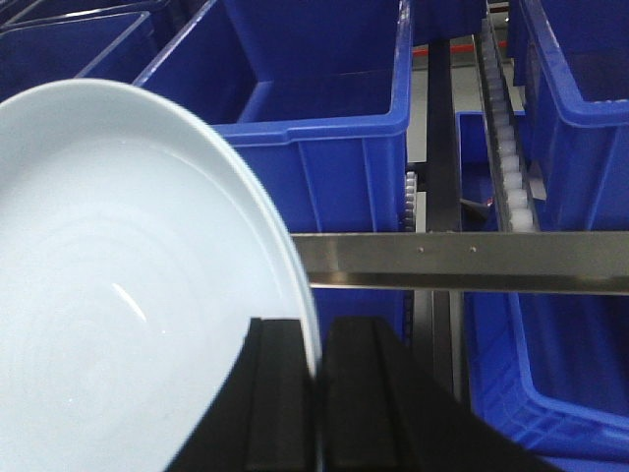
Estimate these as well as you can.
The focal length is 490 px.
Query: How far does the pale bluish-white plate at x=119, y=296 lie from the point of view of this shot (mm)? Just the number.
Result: 166
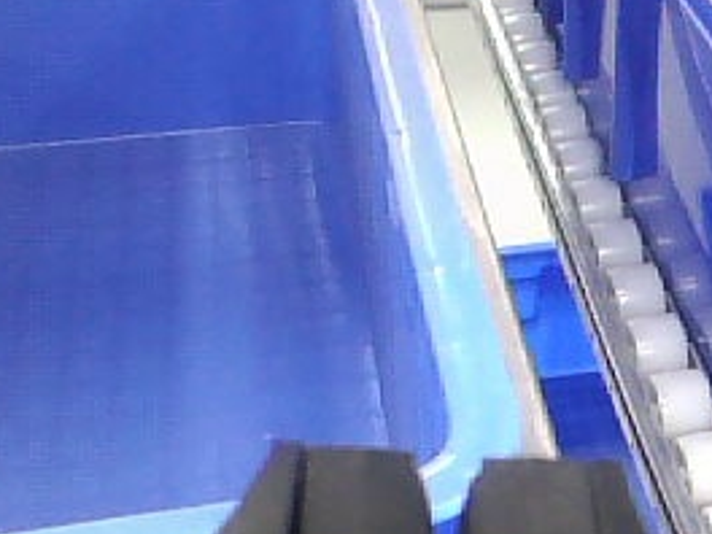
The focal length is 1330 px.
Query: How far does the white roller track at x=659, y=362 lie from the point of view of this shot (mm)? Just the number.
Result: 545
